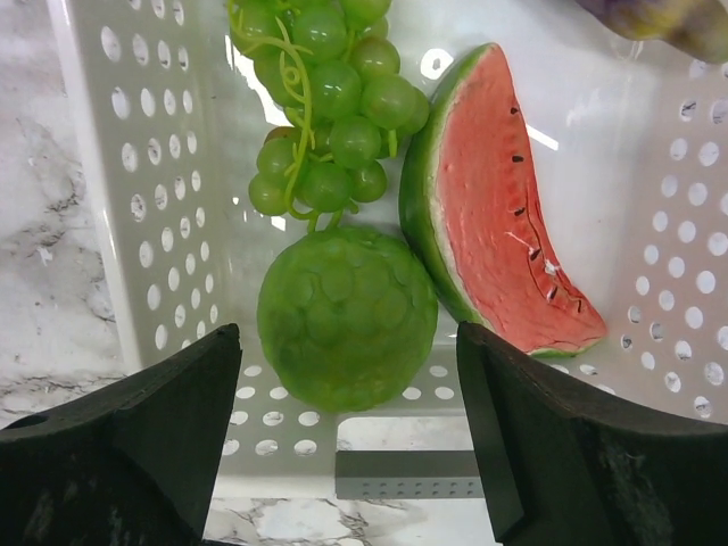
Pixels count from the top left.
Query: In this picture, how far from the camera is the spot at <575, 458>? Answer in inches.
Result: That's 2.6 in.
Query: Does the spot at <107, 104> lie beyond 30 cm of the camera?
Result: No
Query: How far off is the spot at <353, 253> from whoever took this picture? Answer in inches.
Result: 6.4 in, roughly.
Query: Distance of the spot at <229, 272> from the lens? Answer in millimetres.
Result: 215 mm.
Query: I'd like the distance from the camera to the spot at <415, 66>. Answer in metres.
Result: It's about 0.182 m away.
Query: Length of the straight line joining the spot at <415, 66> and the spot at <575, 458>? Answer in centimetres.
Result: Just about 16.3 cm.
